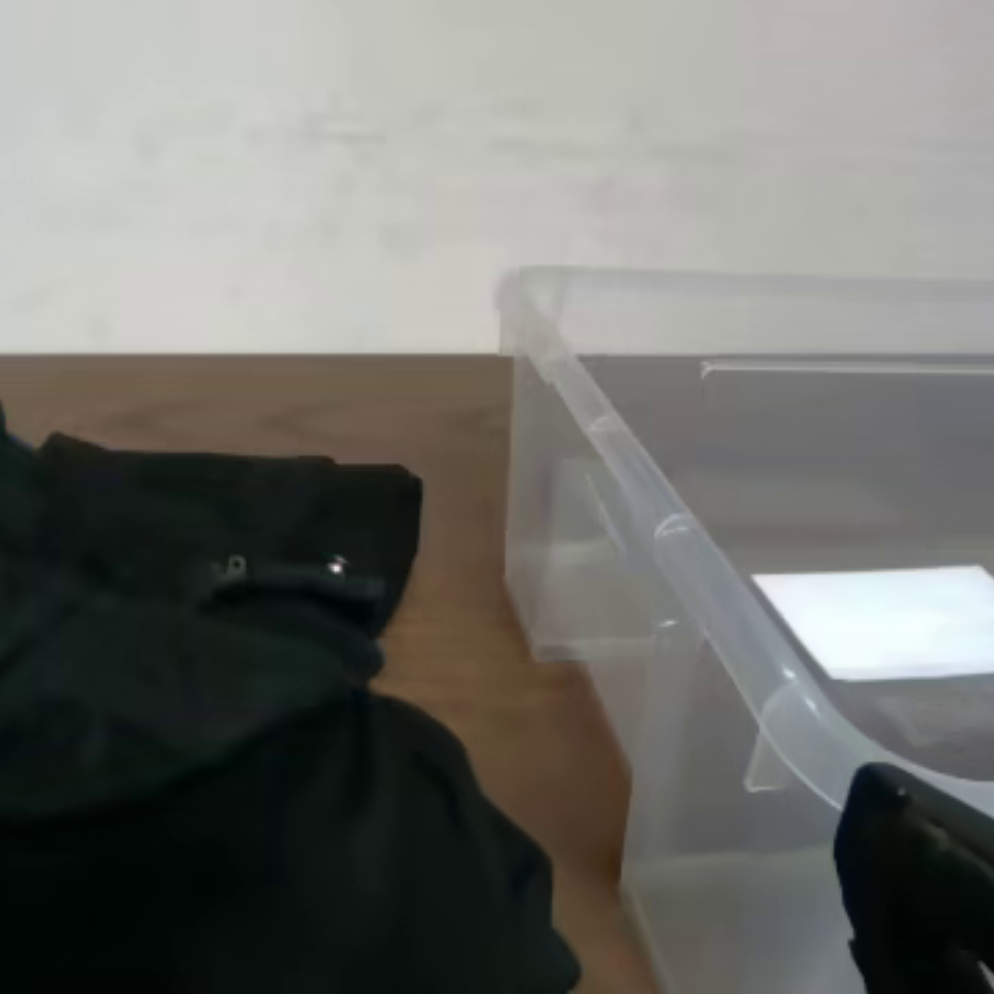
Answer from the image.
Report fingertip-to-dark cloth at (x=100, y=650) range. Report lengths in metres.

0.184

